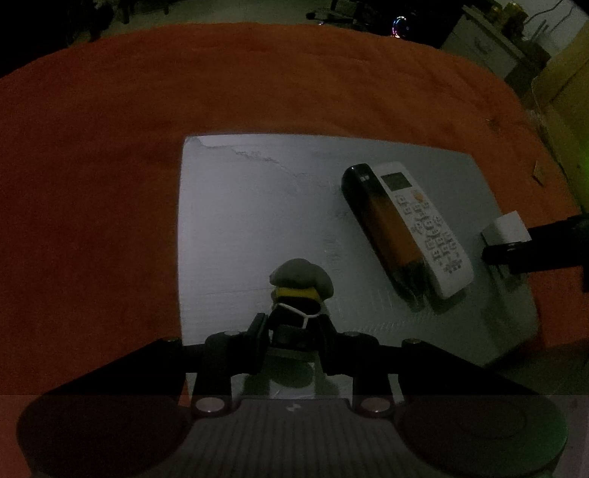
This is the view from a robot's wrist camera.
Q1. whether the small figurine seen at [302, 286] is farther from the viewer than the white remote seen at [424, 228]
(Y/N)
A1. N

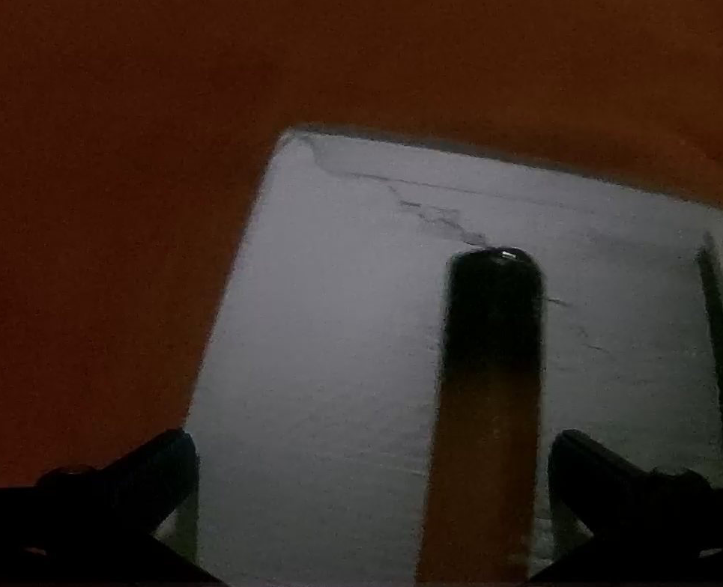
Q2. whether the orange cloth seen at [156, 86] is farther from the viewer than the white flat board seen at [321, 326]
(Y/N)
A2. Y

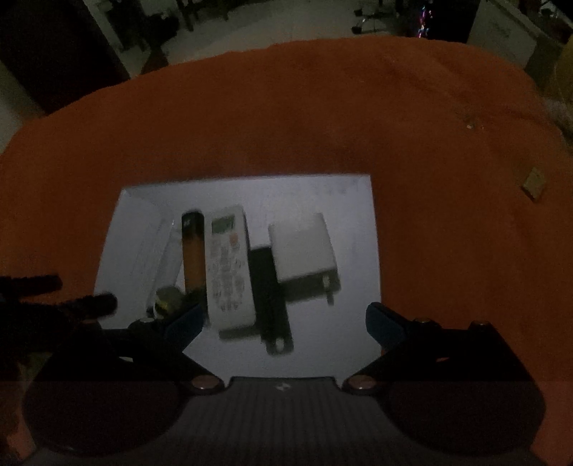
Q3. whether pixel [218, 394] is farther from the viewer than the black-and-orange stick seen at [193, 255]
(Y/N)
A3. N

